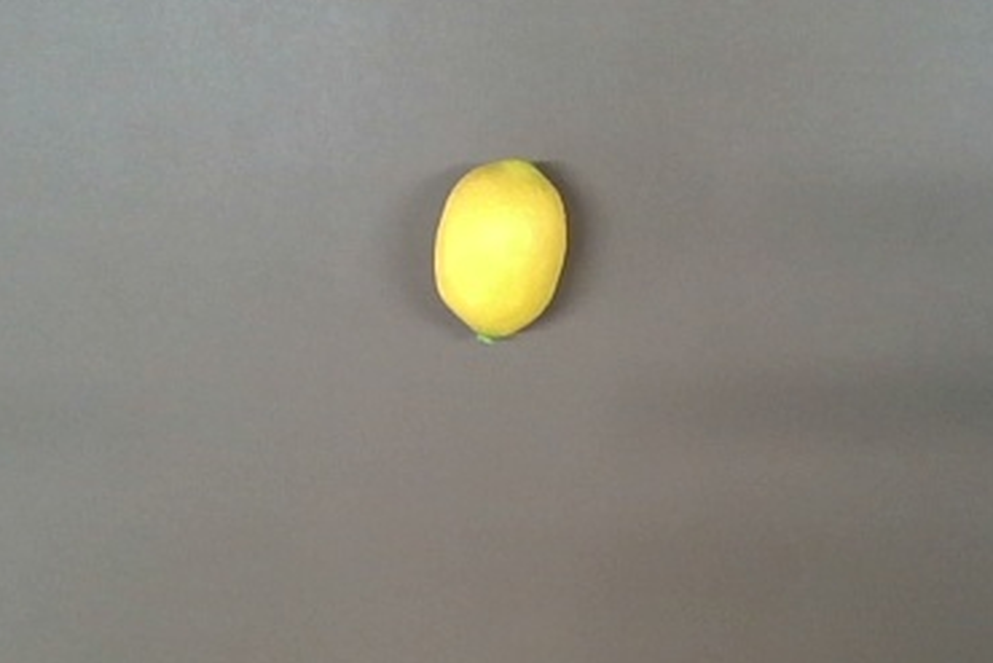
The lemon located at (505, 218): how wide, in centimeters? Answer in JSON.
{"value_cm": 6.1}

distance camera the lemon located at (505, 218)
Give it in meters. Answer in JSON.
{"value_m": 0.483}

